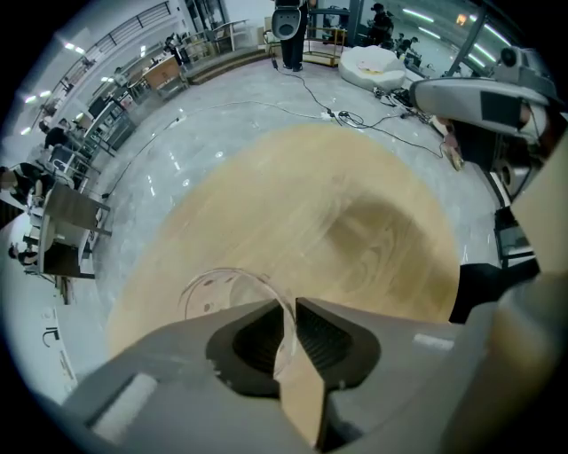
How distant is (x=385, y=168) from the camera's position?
198mm

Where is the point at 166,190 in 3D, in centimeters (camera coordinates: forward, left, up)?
(74.7, 88.3, 29.8)

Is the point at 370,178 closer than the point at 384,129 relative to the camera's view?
Yes

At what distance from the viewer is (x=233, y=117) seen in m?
0.899

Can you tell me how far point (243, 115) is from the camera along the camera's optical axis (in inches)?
35.33

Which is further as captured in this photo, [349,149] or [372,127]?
[372,127]

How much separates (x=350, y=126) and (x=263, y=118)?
2.266 ft

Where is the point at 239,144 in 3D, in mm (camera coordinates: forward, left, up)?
(808, 349, 610)

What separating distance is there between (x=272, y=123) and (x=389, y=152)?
980mm

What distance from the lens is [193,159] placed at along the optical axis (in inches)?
31.43

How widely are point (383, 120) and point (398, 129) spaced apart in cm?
15.5

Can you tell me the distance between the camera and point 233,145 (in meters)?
0.806

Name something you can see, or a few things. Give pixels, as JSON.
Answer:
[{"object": "cup", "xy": [216, 290]}]

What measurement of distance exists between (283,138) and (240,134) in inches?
35.35

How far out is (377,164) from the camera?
0.199m

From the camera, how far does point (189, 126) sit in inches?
36.39

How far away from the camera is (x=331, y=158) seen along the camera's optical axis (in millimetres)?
203
